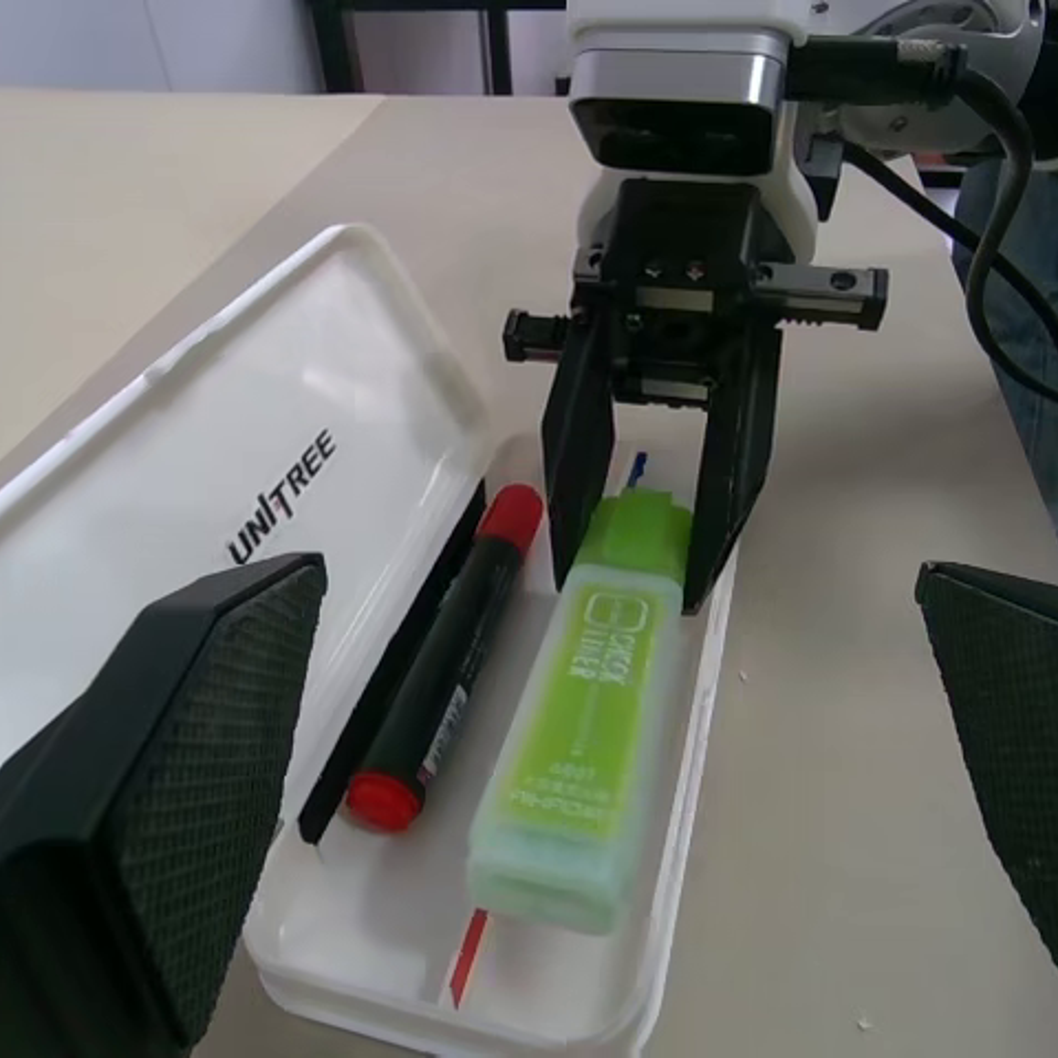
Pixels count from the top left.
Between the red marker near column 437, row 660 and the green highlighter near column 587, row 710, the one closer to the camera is the green highlighter.
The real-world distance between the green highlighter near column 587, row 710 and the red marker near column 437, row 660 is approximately 0.075 m.
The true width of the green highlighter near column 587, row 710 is 0.029 m.
